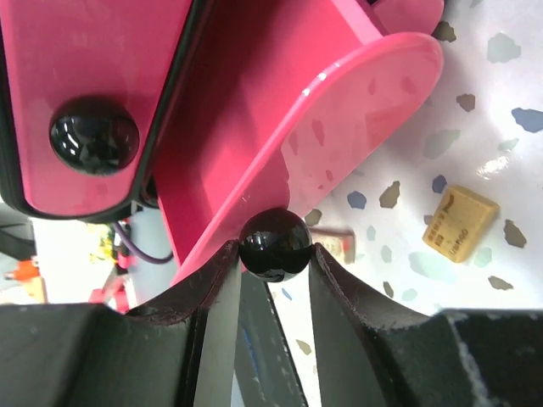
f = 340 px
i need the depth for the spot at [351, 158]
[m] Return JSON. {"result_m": 0.123}
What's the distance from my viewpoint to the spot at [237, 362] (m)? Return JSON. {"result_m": 0.368}
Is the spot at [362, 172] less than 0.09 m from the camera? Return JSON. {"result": false}
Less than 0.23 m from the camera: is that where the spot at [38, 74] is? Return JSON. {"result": true}
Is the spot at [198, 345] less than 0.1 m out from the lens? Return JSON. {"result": true}
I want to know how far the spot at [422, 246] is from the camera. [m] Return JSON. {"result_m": 0.188}
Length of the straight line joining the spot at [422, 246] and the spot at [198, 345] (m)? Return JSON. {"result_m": 0.159}
